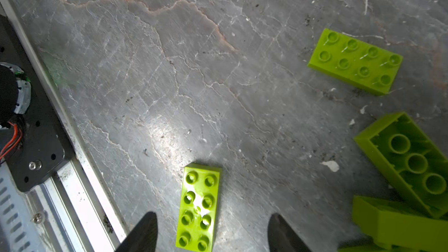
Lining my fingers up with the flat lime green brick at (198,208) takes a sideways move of 0.5 inches left.
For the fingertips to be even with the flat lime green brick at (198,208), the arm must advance 1.8 inches.
